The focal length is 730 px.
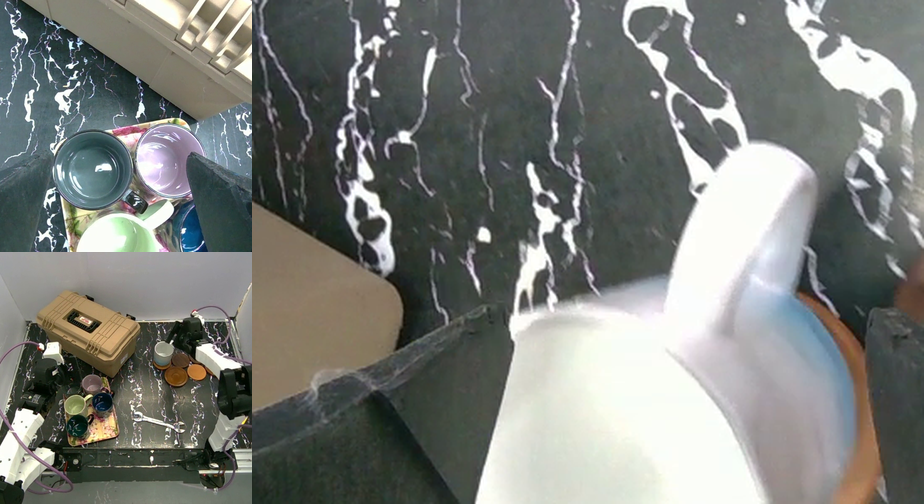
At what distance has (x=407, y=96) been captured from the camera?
318 millimetres

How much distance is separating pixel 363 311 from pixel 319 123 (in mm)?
102

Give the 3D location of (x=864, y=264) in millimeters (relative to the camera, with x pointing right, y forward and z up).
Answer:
(85, 215, -4)

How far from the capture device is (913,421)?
107 millimetres

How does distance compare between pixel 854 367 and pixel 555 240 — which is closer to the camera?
pixel 854 367

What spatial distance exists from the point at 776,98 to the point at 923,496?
0.153 metres

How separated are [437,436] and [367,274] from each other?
0.206m

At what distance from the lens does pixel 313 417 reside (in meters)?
0.096

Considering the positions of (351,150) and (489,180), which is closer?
(489,180)

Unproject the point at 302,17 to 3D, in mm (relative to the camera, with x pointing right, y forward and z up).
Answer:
(-126, 351, 105)

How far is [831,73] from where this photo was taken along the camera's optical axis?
0.217 meters

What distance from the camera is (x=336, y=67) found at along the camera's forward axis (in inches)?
13.41

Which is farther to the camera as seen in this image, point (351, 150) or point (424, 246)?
point (351, 150)

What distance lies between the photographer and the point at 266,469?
77 millimetres

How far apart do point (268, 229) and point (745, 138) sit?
200 mm

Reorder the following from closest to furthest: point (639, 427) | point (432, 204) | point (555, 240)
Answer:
1. point (639, 427)
2. point (555, 240)
3. point (432, 204)

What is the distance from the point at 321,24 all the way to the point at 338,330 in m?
0.144

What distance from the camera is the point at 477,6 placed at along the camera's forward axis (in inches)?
11.57

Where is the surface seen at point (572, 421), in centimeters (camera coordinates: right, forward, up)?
(-0.3, 15.8, -3.6)

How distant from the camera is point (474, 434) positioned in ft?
0.445

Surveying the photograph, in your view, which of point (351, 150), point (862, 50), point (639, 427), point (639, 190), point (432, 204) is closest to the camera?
point (639, 427)

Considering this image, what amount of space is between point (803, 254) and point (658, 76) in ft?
0.264

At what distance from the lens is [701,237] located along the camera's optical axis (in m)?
0.147
